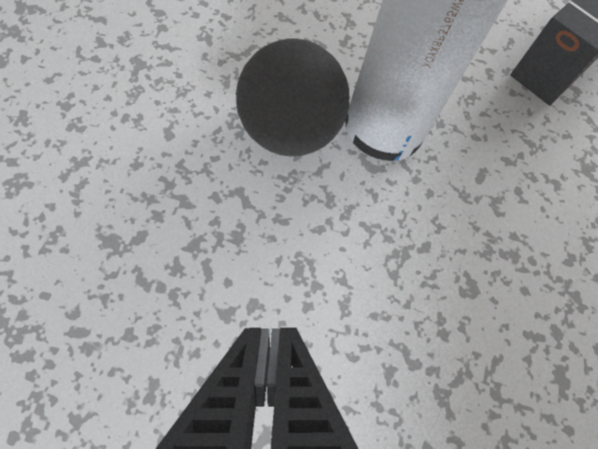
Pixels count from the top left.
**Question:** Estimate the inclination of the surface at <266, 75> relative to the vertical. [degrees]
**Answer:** 55°

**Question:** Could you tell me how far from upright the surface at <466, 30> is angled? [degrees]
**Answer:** 0°

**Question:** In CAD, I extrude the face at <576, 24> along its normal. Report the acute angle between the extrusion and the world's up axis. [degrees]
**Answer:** 0°

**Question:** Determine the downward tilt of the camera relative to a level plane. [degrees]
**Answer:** 65°

